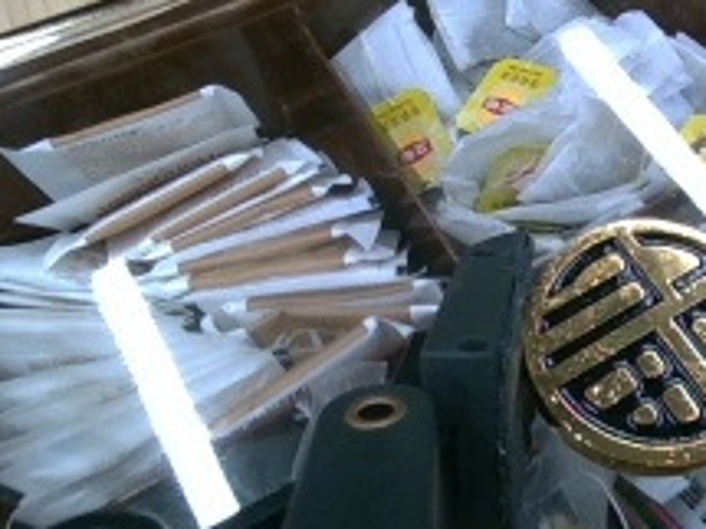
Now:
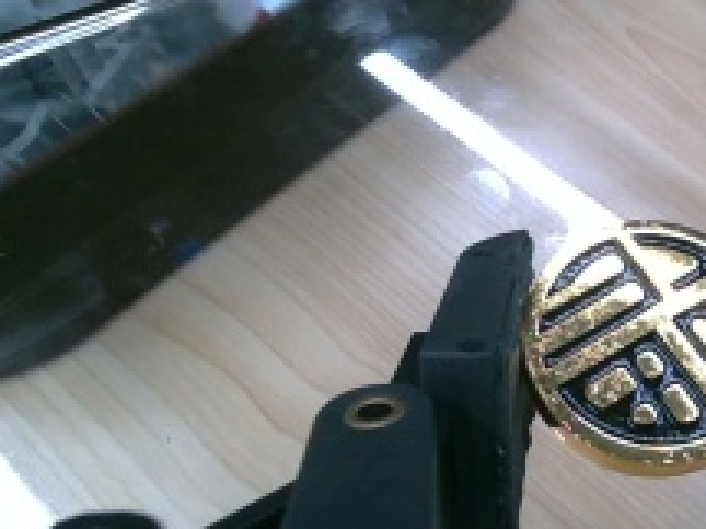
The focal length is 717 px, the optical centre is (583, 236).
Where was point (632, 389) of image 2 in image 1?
moved
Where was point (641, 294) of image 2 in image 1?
moved
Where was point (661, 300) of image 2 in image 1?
moved
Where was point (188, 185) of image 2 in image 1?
out of view
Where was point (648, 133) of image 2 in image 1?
out of view
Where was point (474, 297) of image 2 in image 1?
on the gripper
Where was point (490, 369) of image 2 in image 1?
on the gripper
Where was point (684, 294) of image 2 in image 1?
moved
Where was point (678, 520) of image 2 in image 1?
out of view
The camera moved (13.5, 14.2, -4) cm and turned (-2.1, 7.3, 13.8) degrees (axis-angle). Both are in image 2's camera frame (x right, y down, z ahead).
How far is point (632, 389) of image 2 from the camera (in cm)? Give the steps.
In image 1: it moved, so can't triangulate
Depth ≈ 8.5 cm
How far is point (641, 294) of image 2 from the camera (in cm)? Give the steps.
In image 1: it moved, so can't triangulate
Depth ≈ 9.0 cm
